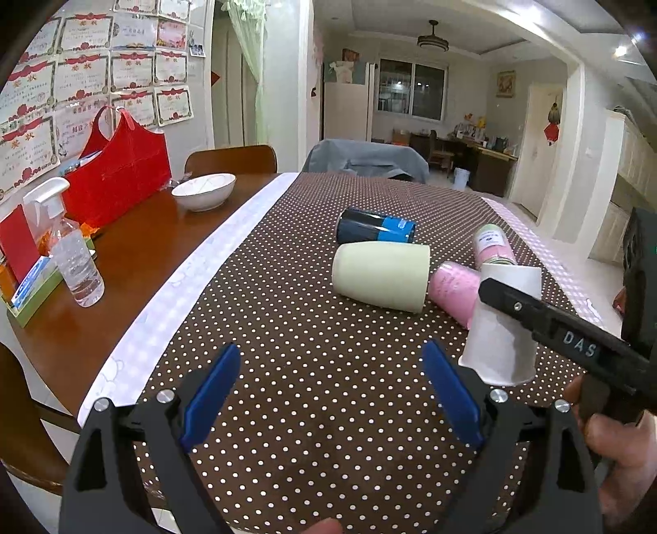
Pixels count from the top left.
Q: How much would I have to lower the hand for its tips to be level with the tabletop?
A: 4.0 inches
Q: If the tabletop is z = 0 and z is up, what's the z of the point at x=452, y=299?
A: 1.3 inches
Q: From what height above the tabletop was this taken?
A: 8.2 inches
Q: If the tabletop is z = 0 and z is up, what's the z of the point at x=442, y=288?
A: 1.3 inches
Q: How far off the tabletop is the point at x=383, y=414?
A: 0.0 inches
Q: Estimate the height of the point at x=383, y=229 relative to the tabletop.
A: 2.1 inches
